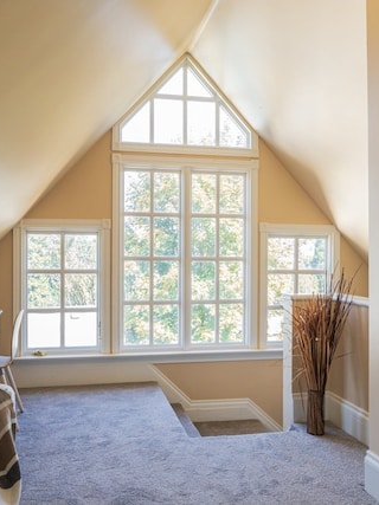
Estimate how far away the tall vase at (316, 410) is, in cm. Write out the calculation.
Edges: (315, 390), (315, 435)
True size ≈ 30.3 cm
Apparent size = 435 − 390 = 45 px
Focal length ≈ 460 px
Distance from the camera = focal length × true size ÷ apparent size = 460 × 30.3 ÷ 45 = 309.7 cm
